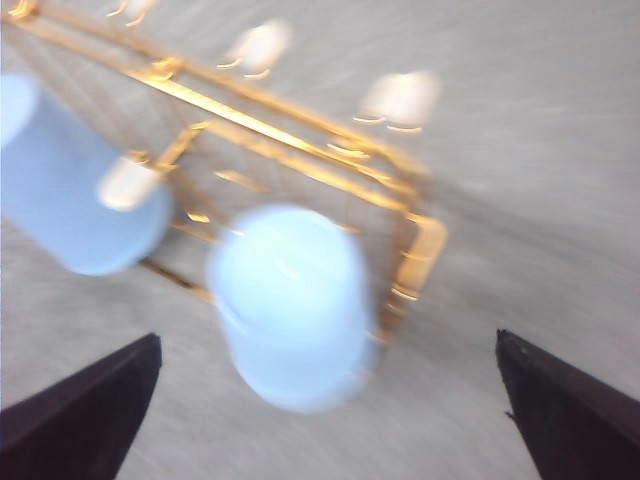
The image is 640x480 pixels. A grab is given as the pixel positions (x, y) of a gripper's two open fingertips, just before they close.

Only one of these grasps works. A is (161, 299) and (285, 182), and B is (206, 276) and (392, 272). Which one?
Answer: B

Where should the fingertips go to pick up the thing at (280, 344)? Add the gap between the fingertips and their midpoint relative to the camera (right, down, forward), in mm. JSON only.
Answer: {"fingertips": [[217, 365], [375, 247]], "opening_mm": 83, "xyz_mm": [-13, 28, 194]}

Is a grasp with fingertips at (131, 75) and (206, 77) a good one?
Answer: No

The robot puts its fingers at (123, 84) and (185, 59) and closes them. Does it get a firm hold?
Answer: No

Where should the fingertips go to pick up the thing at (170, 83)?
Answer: [[139, 98], [180, 51]]

